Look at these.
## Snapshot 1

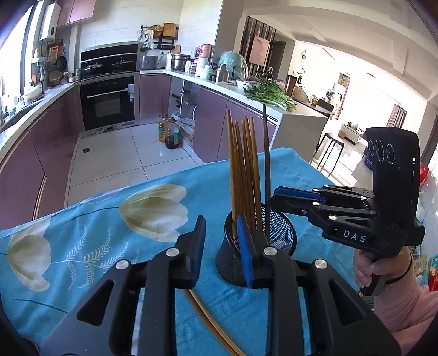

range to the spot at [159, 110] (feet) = 7
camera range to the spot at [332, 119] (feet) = 16
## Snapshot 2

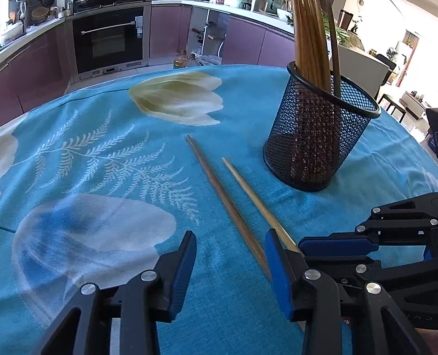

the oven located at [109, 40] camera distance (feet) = 5
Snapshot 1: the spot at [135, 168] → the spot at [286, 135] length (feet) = 4
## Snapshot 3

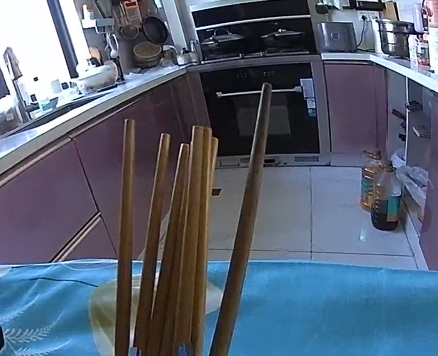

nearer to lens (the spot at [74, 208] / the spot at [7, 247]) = spot at [7, 247]
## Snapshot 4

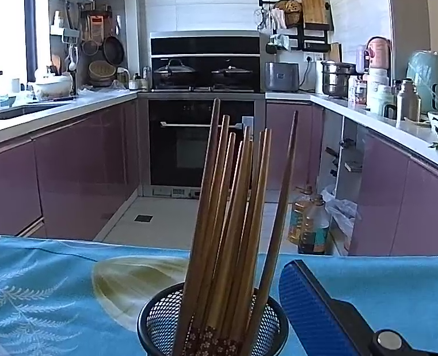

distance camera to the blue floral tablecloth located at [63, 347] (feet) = 1
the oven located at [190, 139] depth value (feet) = 8
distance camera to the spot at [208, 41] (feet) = 9
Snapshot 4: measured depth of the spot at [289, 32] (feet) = 9
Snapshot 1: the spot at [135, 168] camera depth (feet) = 5
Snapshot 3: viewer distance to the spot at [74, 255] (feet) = 3
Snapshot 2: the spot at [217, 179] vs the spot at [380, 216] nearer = spot at [380, 216]
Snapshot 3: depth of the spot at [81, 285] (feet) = 1
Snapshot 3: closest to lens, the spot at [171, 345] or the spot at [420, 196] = spot at [171, 345]
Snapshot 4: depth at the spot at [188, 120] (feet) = 8
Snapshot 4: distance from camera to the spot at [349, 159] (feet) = 6
